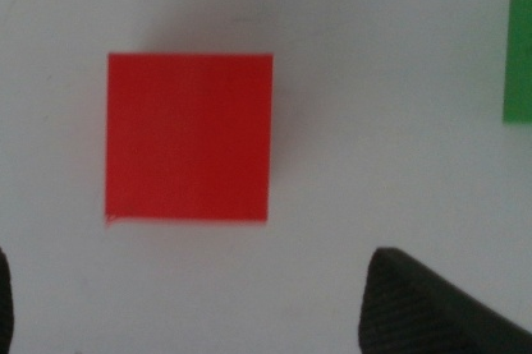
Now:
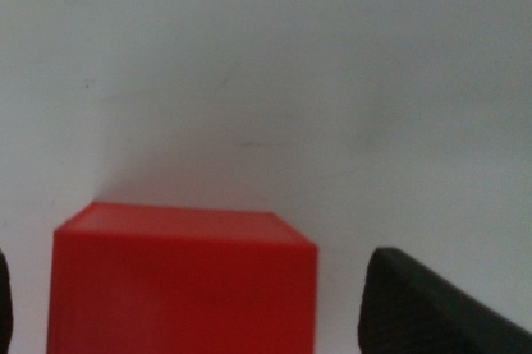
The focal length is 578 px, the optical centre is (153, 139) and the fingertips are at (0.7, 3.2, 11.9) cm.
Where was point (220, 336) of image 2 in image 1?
[215, 121]
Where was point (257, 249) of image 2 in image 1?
[238, 67]
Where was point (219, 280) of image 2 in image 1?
[214, 85]
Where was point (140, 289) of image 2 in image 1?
[165, 89]
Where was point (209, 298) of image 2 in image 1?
[208, 96]
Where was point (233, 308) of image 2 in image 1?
[223, 104]
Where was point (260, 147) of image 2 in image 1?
[247, 23]
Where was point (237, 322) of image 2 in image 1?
[226, 113]
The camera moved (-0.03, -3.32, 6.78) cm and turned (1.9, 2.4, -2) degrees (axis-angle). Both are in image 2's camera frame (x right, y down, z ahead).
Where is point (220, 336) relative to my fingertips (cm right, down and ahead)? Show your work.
Same point in image 1: (215, 121)
Lens distortion: small
With the camera's turn undone = (215, 121) rotated by (-1.9, -2.4, 2) degrees = (191, 142)
Disparity in y = 142 - 336 = -194 px
Pixels from centre = 142 - 139 = 3 px
Depth = (focal length × move down - pixels from centre × move ahead) / disparity = (578 × (-3.32) - 3 × 6.78) / (-194) = (-1918.96 - 20.34) / (-194) = -1939.3 / (-194) = 10.0 cm
Right of the camera = (x - centre x) × depth / focal length = (220 - 153) × 10.0 / 578 = 1.2 cm
Down from the camera = (y - centre y) × depth / focal length = (336 - 139) × 10.0 / 578 = 3.4 cm
From the fingertips = (right, down, depth) - fingertips = (1.2, 3.4, 10.0) - (0.7, 3.2, 11.9) = (0.5, 0.2, -1.9) cm
Would closing now pinch that exact spot? yes
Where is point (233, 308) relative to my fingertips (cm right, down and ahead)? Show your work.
Same point in image 1: (223, 104)
Lens distortion: small
With the camera's turn undone = (223, 104) rotated by (-1.9, -2.4, 2) degrees = (199, 125)
Disparity in y = 125 - 308 = -183 px
Pixels from centre = 125 - 139 = -14 px
Depth = (focal length × move down - pixels from centre × move ahead) / disparity = (578 × (-3.32) - (-14) × 6.78) / (-183) = (-1918.96 - (-94.92)) / (-183) = -1824.04 / (-183) = 10.0 cm
Right of the camera = (x - centre x) × depth / focal length = (233 - 153) × 10.0 / 578 = 1.4 cm
Down from the camera = (y - centre y) × depth / focal length = (308 - 139) × 10.0 / 578 = 2.9 cm
From the fingertips = (right, down, depth) - fingertips = (1.4, 2.9, 10.0) - (0.7, 3.2, 11.9) = (0.7, -0.3, -1.9) cm
Would closing now pinch that exact spot? yes
